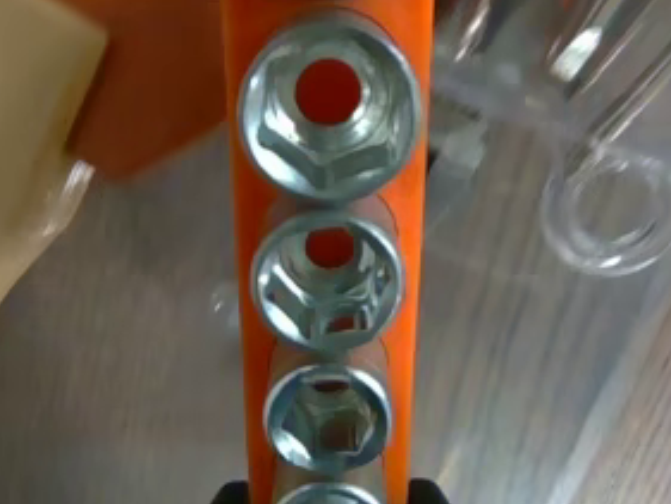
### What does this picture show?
Several shiny metal sockets stand in a row on an orange holder above a greyish wood-grain surface, with clear plastic and other items around it.

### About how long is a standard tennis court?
A standard tennis court is about 23.8 metres (78 feet) long.

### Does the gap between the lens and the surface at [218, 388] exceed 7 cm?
Yes

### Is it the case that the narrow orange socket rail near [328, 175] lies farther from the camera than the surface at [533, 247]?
No

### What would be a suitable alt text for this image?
Close-up of silver sockets lined up on an orange strip.

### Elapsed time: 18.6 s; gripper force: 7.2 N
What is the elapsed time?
18.6 s

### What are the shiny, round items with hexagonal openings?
Metal sockets

